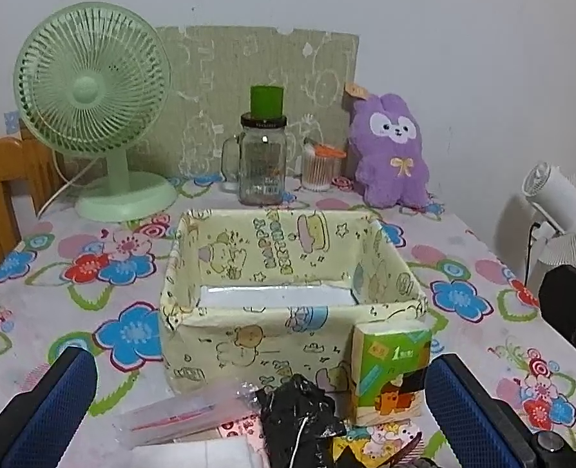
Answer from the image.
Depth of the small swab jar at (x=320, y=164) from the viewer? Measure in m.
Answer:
0.680 metres
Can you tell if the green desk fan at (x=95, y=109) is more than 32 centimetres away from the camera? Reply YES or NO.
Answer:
YES
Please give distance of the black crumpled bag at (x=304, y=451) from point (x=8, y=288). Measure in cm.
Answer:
39.4 centimetres
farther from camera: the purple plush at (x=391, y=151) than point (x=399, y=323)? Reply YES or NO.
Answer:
YES
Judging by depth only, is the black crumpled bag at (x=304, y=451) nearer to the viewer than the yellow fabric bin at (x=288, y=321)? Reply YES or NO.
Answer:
YES
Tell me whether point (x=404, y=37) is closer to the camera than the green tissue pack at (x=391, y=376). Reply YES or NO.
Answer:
NO
